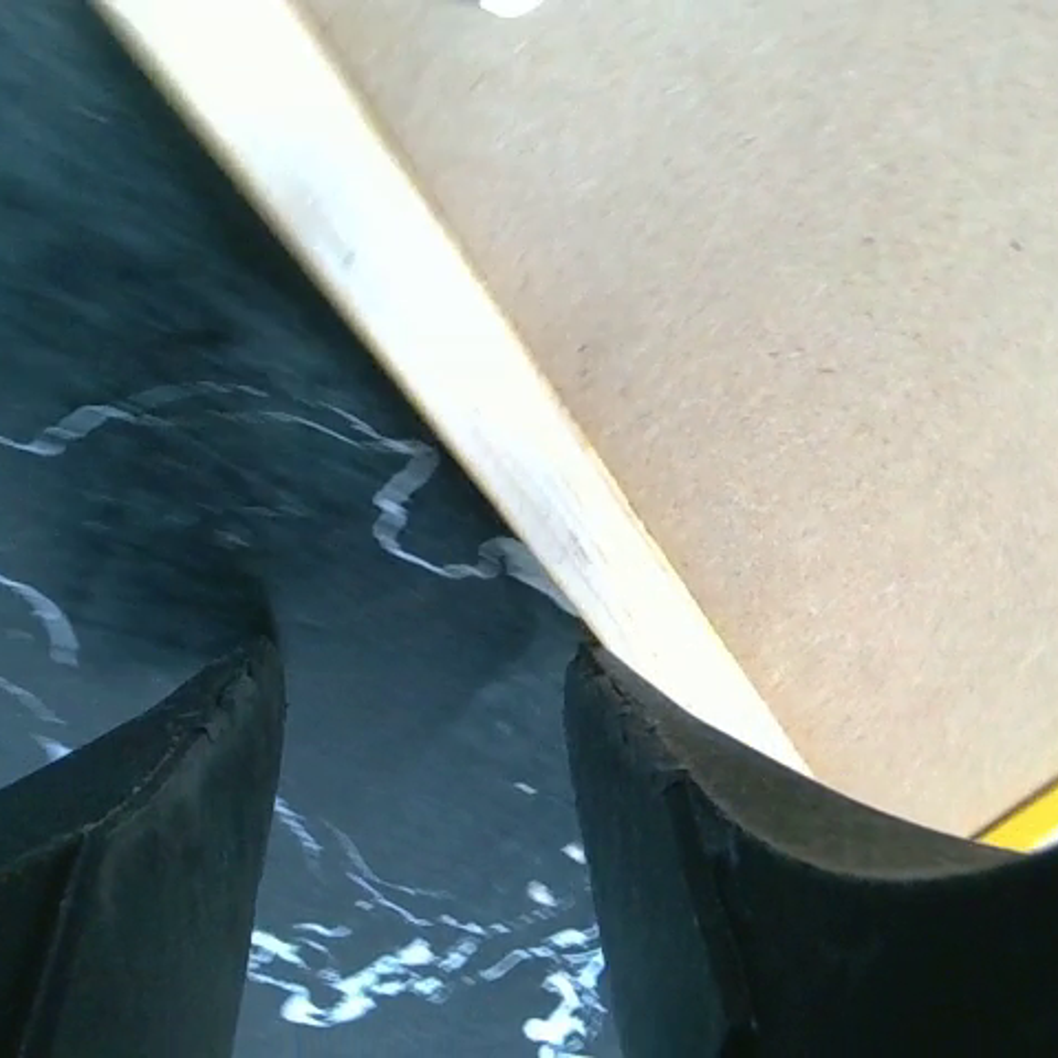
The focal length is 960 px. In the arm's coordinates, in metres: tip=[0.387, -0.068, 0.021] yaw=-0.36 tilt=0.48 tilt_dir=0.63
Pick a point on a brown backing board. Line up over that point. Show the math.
Brown backing board: pixel (929, 263)
Spot straight below the gripper: (410, 634)
Offset right in the image ≈ 0.072 m
Offset up in the image ≈ 0.058 m
Image right, in the arm's axes = (cos(yaw), sin(yaw)) = (cos(-0.36), sin(-0.36)) = (0.936, -0.352)
Image up, in the arm's axes = (-sin(yaw), cos(yaw)) = (0.352, 0.936)
Move = offset right × image right + offset up × image up = 0.072 × (0.936, -0.352) + 0.058 × (0.352, 0.936) = (0.088, 0.029) m
New position = tip + move = (0.387, -0.068) + (0.088, 0.029) = (0.475, -0.039) m
Length of the move = √(0.088² + 0.029²) = 0.093 m
Lined up already (within 0.02 m)? 0.093 ≥ 0.02, so no
